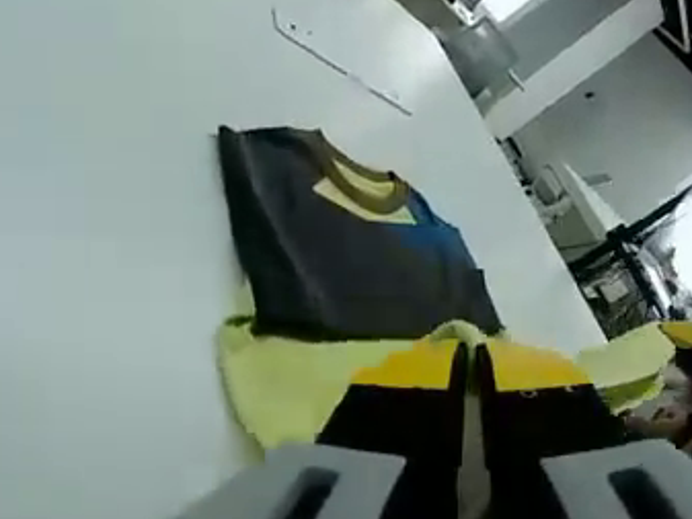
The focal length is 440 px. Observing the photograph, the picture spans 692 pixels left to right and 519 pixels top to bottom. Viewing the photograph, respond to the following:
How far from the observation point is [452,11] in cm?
257.2

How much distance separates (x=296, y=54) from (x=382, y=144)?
15.5cm

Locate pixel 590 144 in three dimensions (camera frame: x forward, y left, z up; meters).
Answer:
(4.307, -2.804, 1.274)

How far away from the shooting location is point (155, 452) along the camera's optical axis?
0.176m

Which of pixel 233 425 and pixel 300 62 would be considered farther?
pixel 300 62

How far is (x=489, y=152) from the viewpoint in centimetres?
92.5

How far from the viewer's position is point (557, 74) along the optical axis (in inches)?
150.22

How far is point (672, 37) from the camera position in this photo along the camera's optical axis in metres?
3.528

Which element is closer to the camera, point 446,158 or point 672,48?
point 446,158

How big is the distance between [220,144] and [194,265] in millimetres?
108

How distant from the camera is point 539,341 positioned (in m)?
0.541

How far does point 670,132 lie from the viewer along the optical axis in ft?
12.190

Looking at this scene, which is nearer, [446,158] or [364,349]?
[364,349]

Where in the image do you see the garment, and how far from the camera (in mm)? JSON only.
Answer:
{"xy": [348, 269], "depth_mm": 341}

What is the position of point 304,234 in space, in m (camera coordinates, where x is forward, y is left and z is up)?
(0.319, 0.030, 0.017)

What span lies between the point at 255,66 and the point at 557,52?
4.279m

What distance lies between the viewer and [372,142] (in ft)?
1.672

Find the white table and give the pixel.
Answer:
[15, 87]

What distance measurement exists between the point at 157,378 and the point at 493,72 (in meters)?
3.040
